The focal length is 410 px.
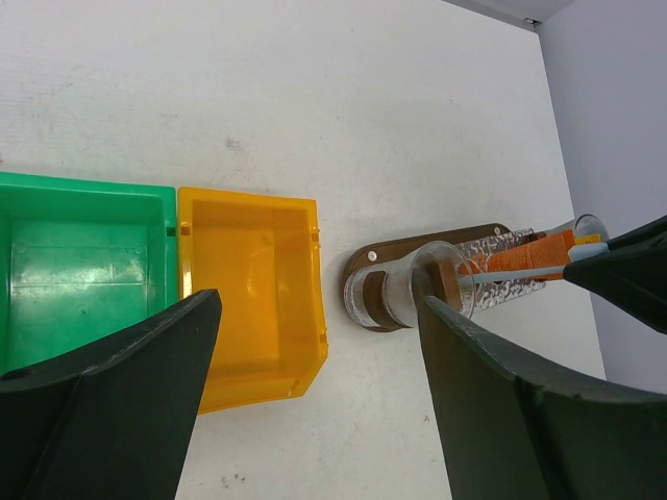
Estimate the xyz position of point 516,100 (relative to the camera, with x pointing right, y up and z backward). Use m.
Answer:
(0.315, 0.263, -0.693)

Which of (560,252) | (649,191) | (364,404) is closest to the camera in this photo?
(560,252)

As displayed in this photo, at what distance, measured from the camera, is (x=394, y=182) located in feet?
1.725

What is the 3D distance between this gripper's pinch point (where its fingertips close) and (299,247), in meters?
0.229

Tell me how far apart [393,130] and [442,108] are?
0.109 m

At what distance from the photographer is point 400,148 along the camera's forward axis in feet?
1.771

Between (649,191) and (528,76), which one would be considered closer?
(649,191)

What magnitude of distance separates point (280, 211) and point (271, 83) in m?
0.182

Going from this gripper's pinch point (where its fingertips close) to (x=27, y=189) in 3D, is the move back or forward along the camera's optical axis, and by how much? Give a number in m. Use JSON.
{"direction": "forward", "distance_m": 0.114}

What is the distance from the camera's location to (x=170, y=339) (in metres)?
0.106

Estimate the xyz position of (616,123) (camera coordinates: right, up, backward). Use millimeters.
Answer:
(489, 225, -694)

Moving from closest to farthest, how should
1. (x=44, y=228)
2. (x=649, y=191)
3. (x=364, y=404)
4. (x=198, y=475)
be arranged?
(x=44, y=228) → (x=198, y=475) → (x=364, y=404) → (x=649, y=191)

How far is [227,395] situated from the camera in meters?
0.338

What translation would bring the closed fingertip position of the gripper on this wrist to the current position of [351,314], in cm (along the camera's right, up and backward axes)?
(2.6, -4.5, -27.9)

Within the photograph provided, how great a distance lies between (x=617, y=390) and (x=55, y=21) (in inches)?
18.37

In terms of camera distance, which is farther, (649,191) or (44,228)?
(649,191)

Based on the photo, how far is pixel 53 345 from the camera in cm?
31.9

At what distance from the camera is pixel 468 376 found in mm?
94

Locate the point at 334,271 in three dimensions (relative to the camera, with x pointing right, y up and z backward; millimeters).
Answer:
(3, -19, -461)

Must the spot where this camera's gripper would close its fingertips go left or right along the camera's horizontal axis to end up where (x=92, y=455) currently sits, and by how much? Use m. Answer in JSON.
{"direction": "left", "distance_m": 0.038}

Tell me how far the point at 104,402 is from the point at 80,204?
272mm

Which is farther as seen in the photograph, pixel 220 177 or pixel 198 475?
pixel 220 177

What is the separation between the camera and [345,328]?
1.501 feet

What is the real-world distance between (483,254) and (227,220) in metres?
0.274

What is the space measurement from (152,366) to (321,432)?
0.366m

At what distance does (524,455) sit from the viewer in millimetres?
66

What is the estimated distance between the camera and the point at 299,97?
0.471 m
